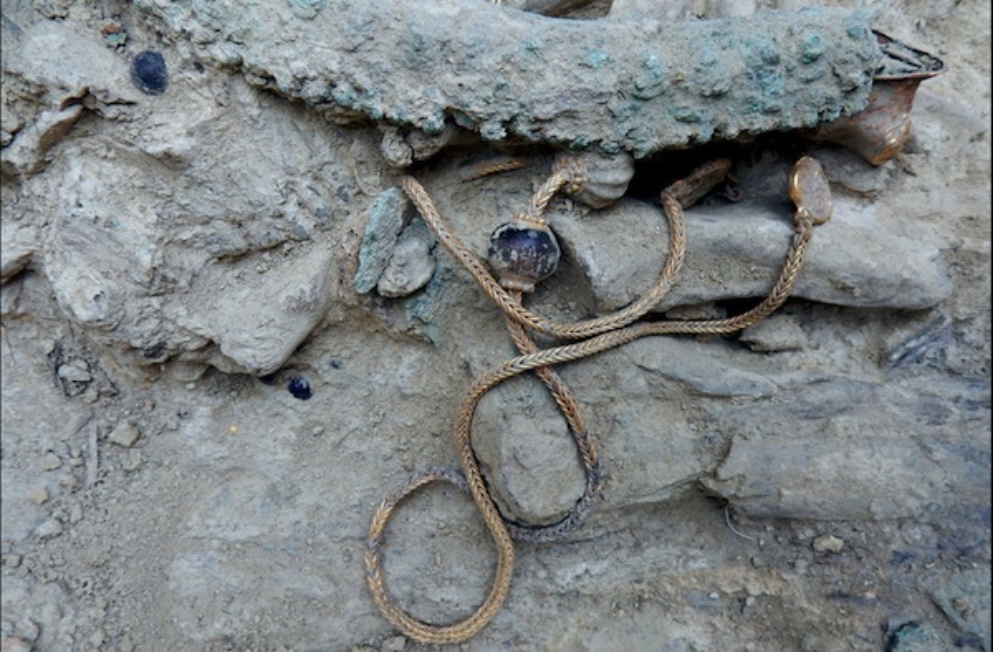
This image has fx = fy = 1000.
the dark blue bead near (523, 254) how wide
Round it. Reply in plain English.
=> Probably around 2 cm.
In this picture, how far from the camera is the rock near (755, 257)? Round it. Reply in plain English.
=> Its depth is about 36 cm.
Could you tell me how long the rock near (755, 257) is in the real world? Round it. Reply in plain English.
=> Estimated 14 cm.
